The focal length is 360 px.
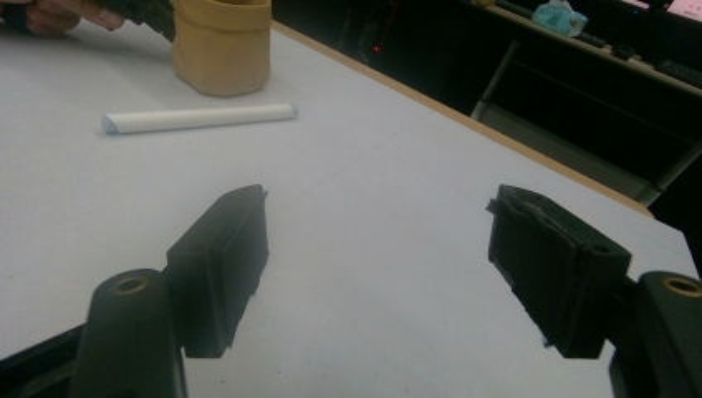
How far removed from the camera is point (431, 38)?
169.2 centimetres

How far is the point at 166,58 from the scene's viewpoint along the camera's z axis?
340 millimetres

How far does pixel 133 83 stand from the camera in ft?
0.945

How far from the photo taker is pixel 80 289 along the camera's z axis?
0.494 feet

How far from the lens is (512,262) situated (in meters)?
0.091

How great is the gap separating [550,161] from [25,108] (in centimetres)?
50.5

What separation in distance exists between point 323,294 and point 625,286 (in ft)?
0.452

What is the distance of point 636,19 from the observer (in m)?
1.295

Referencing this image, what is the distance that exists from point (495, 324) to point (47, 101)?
1.046 ft

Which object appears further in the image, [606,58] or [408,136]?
[606,58]

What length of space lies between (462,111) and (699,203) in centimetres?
98.4

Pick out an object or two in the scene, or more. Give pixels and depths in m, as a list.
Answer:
- cup (221, 47): 0.274 m
- tube (199, 120): 0.264 m

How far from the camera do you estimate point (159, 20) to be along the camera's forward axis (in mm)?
296

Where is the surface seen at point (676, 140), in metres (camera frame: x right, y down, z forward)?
(1.227, -0.220, 1.345)

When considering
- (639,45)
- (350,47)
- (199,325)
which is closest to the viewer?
(199,325)

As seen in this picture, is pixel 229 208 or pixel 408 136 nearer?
pixel 229 208

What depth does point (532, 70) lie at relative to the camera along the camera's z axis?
147.9 centimetres

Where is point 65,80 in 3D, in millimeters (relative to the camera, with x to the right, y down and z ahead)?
(-211, -88, 265)
